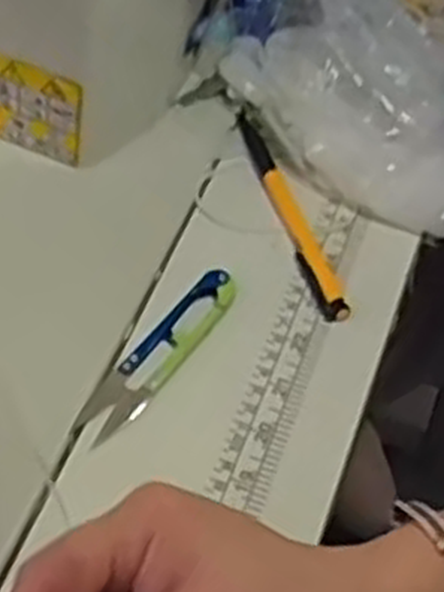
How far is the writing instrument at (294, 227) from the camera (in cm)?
52.8
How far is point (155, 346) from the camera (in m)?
0.469
